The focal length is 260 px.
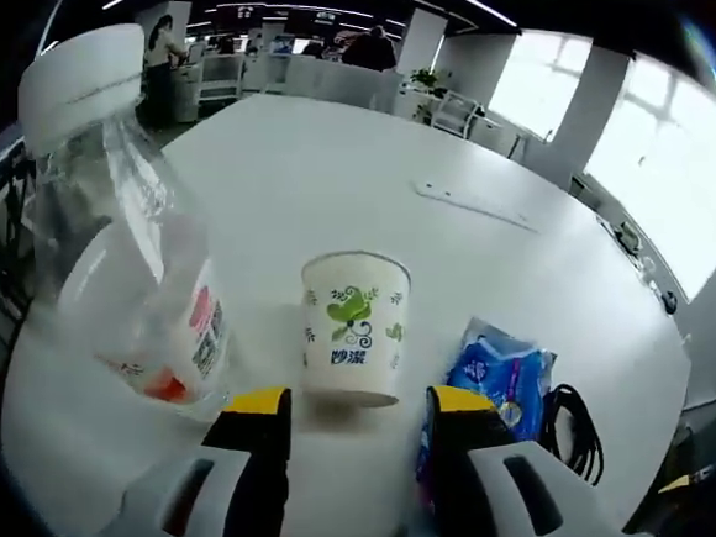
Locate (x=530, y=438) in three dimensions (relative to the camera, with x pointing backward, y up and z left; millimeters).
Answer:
(-112, -107, -110)

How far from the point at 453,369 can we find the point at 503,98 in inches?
182.07

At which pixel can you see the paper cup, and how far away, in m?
(353,327), 0.125 m

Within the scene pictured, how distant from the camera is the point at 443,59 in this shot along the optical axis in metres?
3.754

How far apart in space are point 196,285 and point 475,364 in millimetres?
173

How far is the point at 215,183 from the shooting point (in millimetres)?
280

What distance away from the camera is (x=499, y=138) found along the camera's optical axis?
2840 mm

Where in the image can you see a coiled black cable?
(578, 414)

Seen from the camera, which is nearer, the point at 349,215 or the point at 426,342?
the point at 426,342

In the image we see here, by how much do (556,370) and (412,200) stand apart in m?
0.287

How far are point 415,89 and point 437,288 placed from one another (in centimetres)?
331.0

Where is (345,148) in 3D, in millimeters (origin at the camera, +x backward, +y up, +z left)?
(-440, 218, 24)

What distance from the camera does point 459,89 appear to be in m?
3.941

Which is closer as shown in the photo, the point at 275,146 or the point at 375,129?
the point at 275,146

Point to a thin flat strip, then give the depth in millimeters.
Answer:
(475,206), 404 millimeters

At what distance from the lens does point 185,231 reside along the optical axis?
0.061m

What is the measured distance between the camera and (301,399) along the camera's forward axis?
0.144 metres

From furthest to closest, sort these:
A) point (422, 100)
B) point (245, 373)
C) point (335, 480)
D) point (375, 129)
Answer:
point (422, 100), point (375, 129), point (245, 373), point (335, 480)

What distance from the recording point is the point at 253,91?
2227mm

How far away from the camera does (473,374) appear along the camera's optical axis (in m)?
0.156
